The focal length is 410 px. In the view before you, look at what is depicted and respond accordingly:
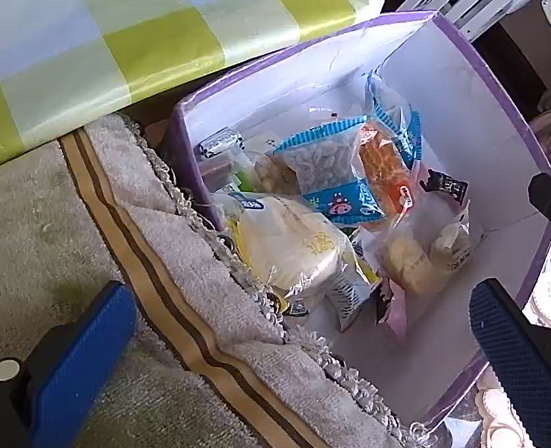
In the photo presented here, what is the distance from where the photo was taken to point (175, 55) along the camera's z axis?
0.18 meters

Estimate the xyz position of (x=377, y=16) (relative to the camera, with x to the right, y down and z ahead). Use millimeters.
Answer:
(76, -154, 269)

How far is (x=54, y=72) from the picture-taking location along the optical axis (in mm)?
157

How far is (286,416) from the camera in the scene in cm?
10.5

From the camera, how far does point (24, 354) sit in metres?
0.09

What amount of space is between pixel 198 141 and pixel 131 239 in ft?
0.59

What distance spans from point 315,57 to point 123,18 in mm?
169

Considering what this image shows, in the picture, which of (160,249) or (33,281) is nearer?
(33,281)

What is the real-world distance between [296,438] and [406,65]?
39.7 cm

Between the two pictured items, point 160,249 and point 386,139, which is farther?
point 386,139

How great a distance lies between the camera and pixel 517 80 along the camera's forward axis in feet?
4.75

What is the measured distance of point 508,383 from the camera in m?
0.08

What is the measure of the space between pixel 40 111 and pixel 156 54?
6.4cm

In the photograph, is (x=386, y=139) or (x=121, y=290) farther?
(x=386, y=139)

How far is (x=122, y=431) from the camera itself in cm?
8.5

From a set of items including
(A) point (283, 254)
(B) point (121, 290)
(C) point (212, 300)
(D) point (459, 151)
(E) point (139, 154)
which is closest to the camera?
(B) point (121, 290)

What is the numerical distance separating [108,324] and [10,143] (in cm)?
10.6

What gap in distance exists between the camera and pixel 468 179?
0.41 meters

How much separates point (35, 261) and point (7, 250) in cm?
1.1

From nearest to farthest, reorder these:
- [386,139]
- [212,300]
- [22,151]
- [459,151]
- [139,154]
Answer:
[212,300] → [22,151] → [139,154] → [386,139] → [459,151]

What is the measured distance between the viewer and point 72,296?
10.5 cm

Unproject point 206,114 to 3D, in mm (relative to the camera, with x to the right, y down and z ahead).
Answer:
(-44, -69, 247)

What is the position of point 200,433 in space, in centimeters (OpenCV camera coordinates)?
(-1.9, 5.3, 9.2)
